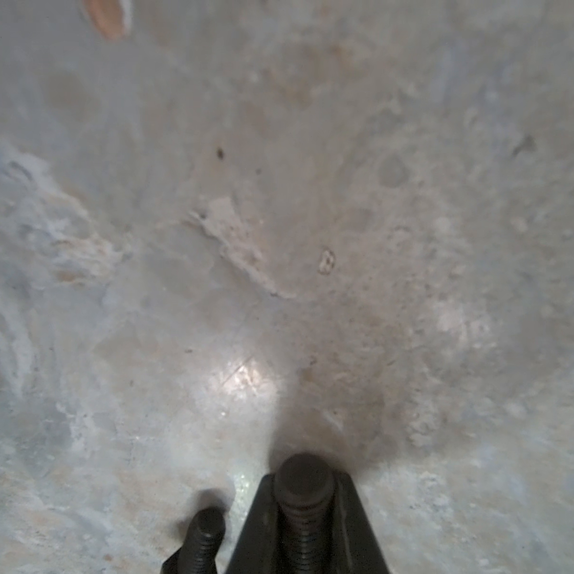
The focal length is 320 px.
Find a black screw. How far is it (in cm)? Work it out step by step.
Position in the image: (303, 481)
Edges: (282, 513), (331, 513)
Span in the image = 331 - 282 = 49 px
True span ≈ 1.2 cm
Depth = focal length * true span / span in the image = 320 * 1.2 / 49 = 7.8 cm
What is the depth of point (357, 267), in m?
0.066
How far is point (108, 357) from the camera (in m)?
0.083
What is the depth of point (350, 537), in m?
0.070
